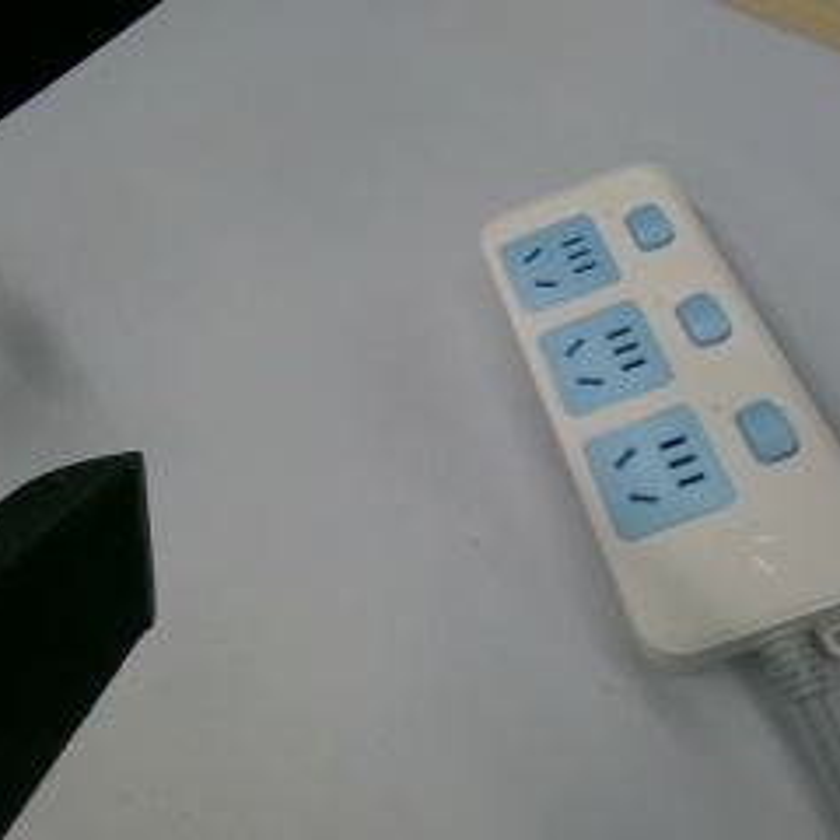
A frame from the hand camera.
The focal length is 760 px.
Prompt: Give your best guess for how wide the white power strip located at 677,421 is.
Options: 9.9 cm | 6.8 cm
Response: 6.8 cm

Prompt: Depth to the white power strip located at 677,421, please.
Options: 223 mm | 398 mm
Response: 223 mm

